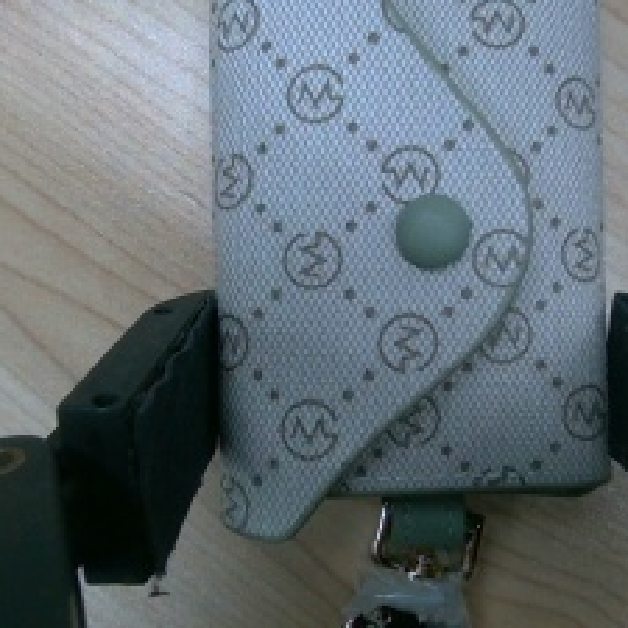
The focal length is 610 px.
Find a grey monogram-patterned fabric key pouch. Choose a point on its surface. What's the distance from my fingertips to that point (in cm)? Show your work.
Where the fingertips would meet: pixel (409, 328), depth ≈ 11.2 cm
Grey monogram-patterned fabric key pouch: pixel (406, 68), depth ≈ 7.6 cm
Ahead = object depth - fingertip depth = 7.6 - 11.2 = -3.6 cm
Right of the fingertips ≈ -0.3 cm
Down from the fingertips ≈ -3.5 cm
Straight-line distance = √(ahead² + right² + down²) = √((-3.6)² + (-0.3)² + (-3.5)²) = 5.0 cm
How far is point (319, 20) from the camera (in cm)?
7.7
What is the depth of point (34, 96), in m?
0.112
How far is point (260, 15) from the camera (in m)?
0.078
